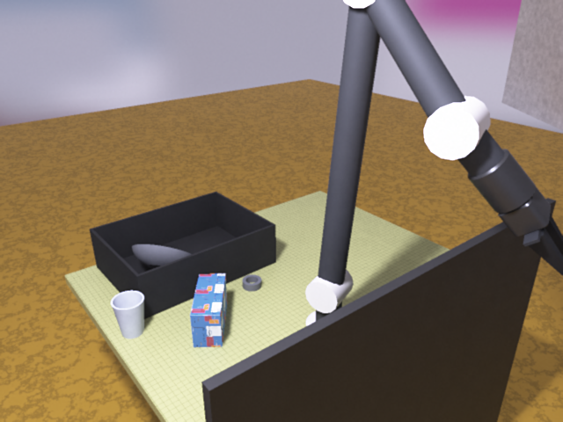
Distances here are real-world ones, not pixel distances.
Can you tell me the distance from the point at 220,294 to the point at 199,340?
0.11 meters

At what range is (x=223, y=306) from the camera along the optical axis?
1.08 meters

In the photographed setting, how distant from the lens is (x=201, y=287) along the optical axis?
1.10 metres

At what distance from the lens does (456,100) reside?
67.5 cm

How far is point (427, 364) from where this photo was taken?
1.01 m

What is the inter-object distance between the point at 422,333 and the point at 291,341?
1.189 ft

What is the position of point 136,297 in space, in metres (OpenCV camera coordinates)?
(-0.326, 0.195, 1.087)

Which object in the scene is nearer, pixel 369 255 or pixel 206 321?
pixel 206 321

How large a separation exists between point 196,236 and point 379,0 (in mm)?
963

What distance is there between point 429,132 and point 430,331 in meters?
0.47

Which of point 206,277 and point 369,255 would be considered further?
point 369,255

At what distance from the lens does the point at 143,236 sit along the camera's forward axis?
4.581 ft

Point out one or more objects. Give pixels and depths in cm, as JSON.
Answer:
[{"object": "box", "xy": [208, 311], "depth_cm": 101.9}, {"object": "bowl", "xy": [157, 255], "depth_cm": 120.1}, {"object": "cup", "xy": [131, 316], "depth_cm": 103.8}]

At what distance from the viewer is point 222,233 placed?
1.51m

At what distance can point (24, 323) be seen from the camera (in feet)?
6.75

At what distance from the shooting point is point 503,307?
117.6 centimetres

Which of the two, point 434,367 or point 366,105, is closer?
point 366,105

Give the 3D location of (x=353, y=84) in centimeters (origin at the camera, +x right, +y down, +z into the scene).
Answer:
(12.0, -21.1, 80.5)
